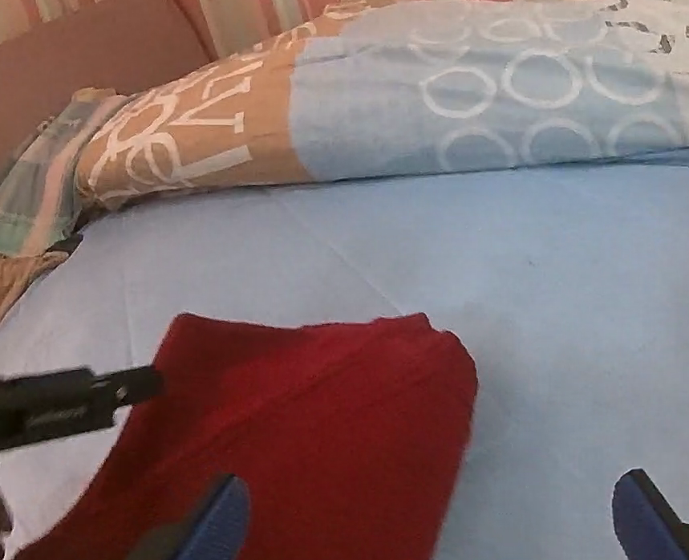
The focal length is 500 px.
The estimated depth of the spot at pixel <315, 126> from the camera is 65 centimeters.
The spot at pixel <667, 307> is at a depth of 32 centimeters.
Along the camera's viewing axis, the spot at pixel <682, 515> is 19 centimeters out.
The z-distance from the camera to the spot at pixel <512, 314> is 37 centimeters.
